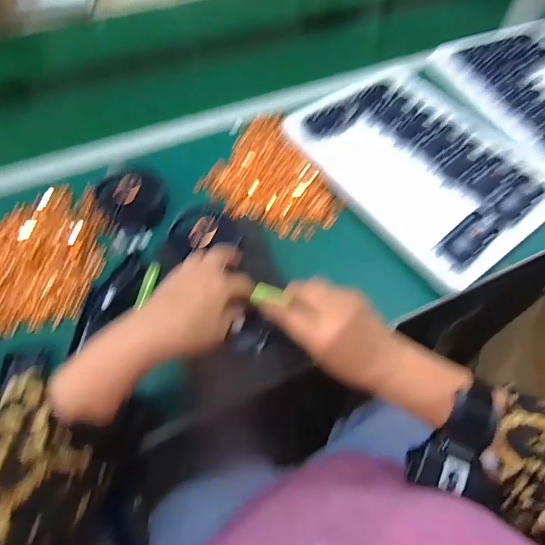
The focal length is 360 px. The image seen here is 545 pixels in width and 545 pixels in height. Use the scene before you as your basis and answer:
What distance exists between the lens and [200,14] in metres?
0.80

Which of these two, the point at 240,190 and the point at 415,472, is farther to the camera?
the point at 240,190

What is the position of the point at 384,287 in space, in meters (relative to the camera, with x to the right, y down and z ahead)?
(0.148, 0.018, 0.468)

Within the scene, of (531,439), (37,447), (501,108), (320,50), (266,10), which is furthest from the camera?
(320,50)

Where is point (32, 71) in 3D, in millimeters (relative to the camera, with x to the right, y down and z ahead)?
(-731, -619, 1091)

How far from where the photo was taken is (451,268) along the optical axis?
0.44 metres

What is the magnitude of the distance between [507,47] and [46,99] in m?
1.29

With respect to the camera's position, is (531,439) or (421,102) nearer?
(531,439)

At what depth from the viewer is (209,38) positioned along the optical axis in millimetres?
837

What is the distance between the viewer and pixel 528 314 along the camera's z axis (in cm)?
63.3

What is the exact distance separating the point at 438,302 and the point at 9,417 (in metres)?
0.42

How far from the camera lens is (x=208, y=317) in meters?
0.31

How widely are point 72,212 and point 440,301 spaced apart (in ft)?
1.61

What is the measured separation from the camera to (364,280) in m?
0.47

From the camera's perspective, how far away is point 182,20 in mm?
785

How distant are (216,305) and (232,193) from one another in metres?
0.24

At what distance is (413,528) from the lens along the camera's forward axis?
0.821ft

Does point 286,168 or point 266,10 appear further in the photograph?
point 266,10

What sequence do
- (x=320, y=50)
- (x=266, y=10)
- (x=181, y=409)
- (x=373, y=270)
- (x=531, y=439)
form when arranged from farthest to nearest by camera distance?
(x=320, y=50) > (x=266, y=10) > (x=373, y=270) > (x=181, y=409) > (x=531, y=439)

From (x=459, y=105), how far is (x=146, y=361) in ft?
1.90

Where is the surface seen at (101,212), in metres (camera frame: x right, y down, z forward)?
(-0.230, -0.083, 0.494)

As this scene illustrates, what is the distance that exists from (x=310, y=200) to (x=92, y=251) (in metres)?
0.29

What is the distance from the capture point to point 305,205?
19.43 inches
